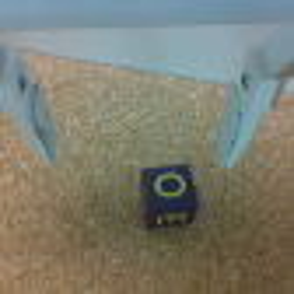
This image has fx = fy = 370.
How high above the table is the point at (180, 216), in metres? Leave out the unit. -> 0.021
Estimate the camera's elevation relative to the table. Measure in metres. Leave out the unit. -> 0.268
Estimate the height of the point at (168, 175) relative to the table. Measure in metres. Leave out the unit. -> 0.035
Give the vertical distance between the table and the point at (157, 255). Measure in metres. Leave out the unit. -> 0.000
